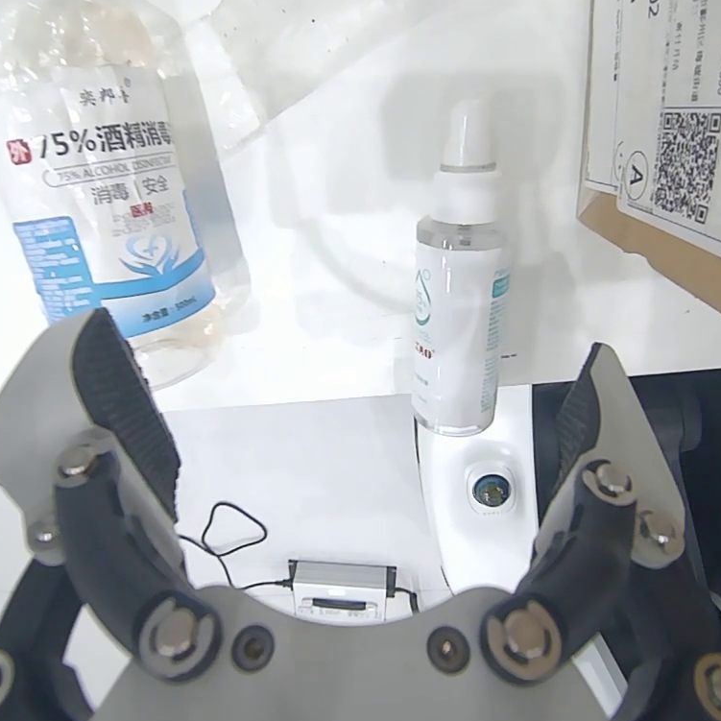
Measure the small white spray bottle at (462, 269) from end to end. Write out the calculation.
Real span ~ 13.7 cm
Edge pixels: (458, 435), (467, 100)
Span in pixels = sqrt((467 - 458)**2 + (435 - 100)**2) = 335 px
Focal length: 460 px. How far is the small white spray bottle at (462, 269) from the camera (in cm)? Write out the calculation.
Distance = focal length * real span / span in pixels = 460 * 13.7 / 335 = 18.8 cm
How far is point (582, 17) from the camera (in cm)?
16.6
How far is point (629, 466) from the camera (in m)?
0.086
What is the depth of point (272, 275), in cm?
22.2
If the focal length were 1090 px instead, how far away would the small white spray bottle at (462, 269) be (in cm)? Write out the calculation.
Distance = focal length * real span / span in pixels = 1090 * 13.7 / 335 = 44.6 cm
